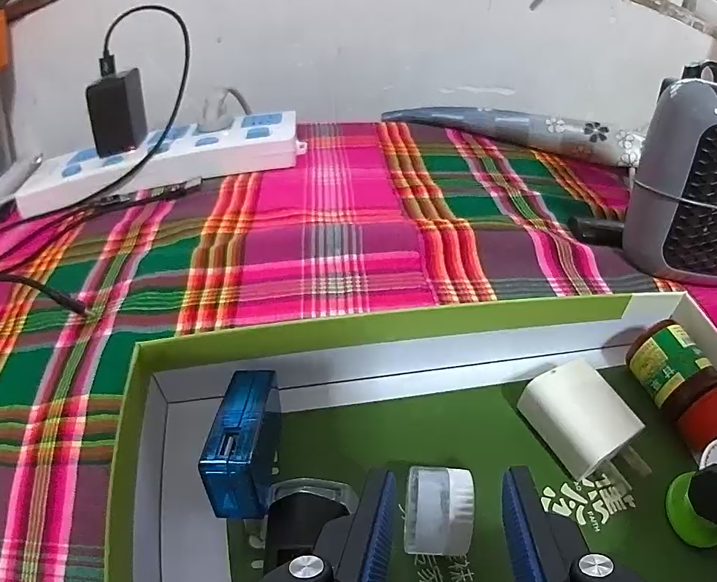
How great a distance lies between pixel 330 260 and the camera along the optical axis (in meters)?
0.240

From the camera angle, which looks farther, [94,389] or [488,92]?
[488,92]

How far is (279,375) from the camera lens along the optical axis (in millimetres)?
167

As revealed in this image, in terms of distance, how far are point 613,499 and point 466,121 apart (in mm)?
362

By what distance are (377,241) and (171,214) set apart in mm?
148

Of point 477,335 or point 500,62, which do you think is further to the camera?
point 500,62

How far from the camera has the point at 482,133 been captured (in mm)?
405

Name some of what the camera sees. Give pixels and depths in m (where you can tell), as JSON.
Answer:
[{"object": "white power strip", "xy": [162, 157], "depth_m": 0.315}, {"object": "shallow green tray", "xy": [374, 325], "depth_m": 0.160}, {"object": "white plug adapter", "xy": [580, 418], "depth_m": 0.138}, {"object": "small clear jar", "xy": [439, 509]}, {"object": "blue plastic box", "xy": [240, 445], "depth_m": 0.117}]

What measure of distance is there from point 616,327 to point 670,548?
102 millimetres

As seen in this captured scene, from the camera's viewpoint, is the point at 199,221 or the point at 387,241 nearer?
the point at 387,241

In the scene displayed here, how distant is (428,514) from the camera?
11.0 cm

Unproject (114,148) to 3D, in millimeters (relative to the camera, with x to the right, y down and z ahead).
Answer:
(-205, -123, 322)

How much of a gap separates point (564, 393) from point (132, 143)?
1.167ft

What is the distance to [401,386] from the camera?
0.567 feet

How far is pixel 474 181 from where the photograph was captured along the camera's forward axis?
331 millimetres

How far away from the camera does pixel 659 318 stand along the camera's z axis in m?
0.182

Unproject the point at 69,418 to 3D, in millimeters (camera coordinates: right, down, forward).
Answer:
(-130, 48, 163)

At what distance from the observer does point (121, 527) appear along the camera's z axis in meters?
0.103
